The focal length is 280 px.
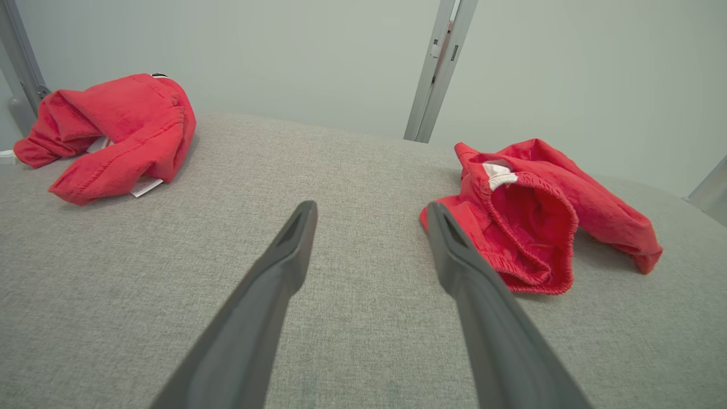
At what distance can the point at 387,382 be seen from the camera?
16.4cm

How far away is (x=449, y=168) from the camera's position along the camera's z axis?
389mm

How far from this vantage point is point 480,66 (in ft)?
2.214

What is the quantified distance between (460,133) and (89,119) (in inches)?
29.54

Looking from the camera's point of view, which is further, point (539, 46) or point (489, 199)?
point (539, 46)

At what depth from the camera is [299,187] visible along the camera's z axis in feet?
0.948

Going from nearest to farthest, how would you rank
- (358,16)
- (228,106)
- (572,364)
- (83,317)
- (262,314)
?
(262,314), (83,317), (572,364), (358,16), (228,106)

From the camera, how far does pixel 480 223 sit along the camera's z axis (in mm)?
232

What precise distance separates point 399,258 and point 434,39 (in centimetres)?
59.5

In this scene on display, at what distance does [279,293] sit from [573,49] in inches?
34.09

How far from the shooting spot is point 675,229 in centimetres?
38.2

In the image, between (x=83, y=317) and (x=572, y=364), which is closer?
(x=83, y=317)

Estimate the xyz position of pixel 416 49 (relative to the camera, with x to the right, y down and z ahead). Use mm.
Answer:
(122, -339, 652)

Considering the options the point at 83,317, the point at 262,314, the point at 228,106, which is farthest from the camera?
the point at 228,106

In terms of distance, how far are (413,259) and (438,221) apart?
0.151 meters

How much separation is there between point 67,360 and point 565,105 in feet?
3.187

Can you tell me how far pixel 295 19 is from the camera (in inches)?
24.17

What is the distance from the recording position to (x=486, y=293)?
6.8 centimetres

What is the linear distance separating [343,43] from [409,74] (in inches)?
6.85

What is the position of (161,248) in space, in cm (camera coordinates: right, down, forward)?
(-15.4, 4.3, 20.4)

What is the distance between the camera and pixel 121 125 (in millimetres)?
262

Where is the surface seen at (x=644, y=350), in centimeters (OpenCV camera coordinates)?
(22.4, 12.8, 20.8)
